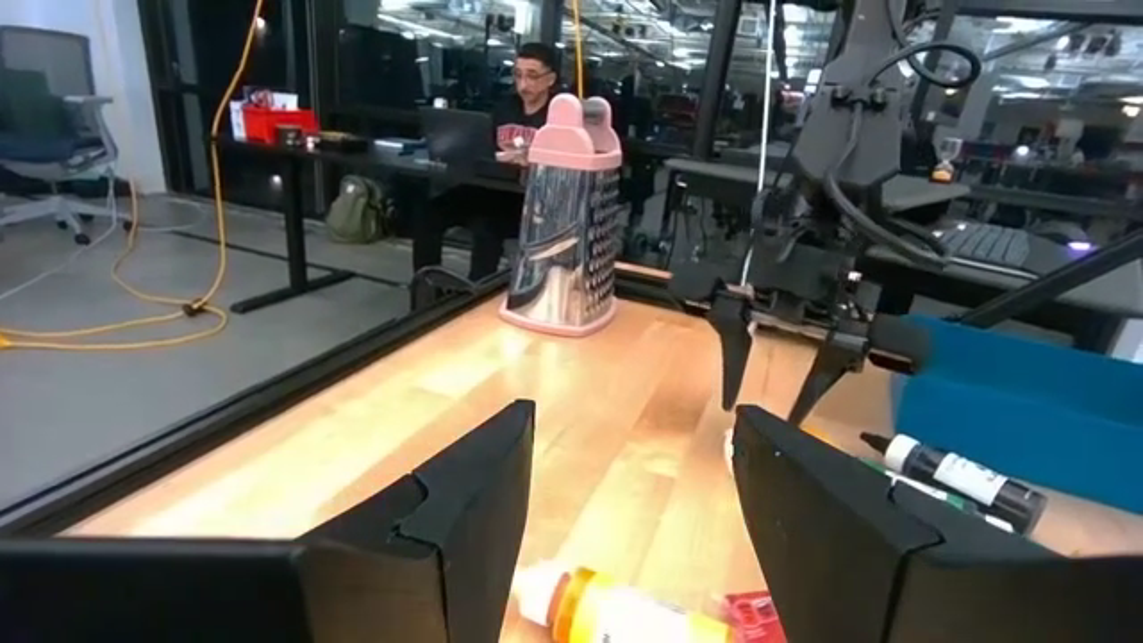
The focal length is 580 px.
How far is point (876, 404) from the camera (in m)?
0.558
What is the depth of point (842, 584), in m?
0.069
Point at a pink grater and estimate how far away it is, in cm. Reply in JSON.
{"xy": [570, 213], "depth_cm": 60.5}
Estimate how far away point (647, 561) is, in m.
0.331
